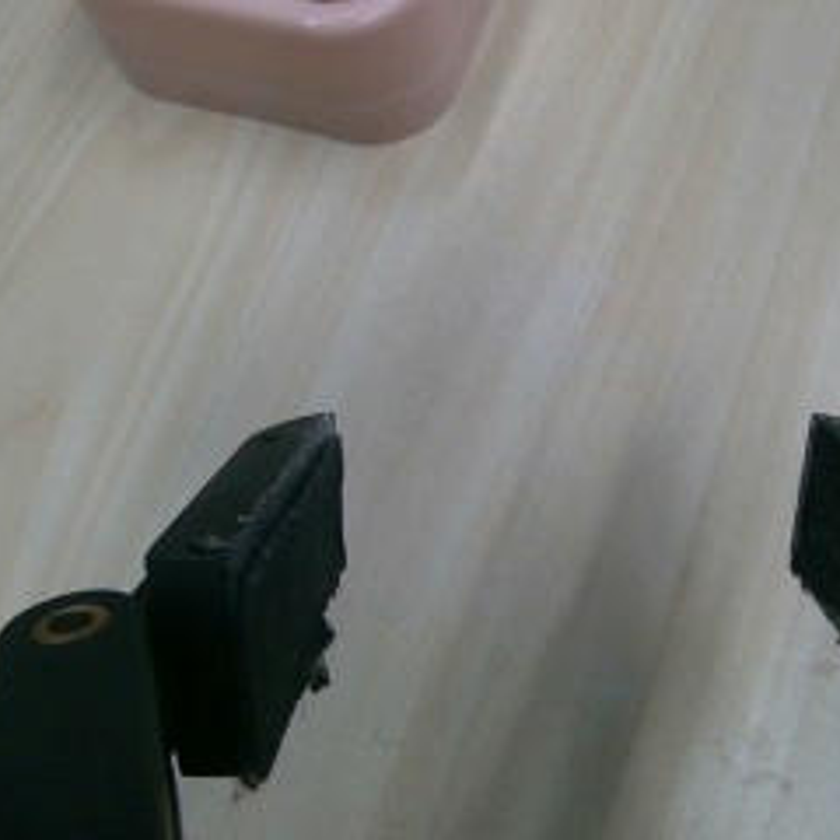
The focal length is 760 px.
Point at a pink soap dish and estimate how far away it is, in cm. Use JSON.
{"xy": [341, 68], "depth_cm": 14.9}
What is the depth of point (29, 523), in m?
0.15
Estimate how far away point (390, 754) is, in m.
0.14
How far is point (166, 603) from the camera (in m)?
0.07
